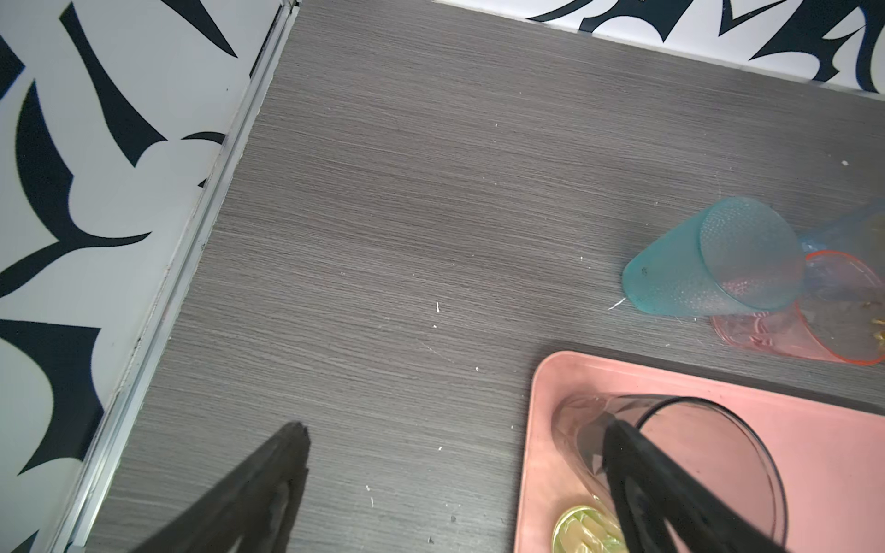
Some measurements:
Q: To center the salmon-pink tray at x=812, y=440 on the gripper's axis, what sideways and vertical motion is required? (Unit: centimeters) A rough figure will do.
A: The gripper should go 35 cm right and 19 cm down.
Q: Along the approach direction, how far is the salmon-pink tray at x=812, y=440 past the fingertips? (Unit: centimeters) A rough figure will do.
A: Still 13 cm.
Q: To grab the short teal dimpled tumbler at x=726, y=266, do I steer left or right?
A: Going by the photo, right.
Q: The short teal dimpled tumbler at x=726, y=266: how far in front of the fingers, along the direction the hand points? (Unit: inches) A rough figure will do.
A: Around 5 in forward.
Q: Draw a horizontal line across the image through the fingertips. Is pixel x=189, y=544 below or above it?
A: In the image, pixel x=189, y=544 is below the fingertips.
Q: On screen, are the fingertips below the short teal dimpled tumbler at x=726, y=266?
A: Yes.
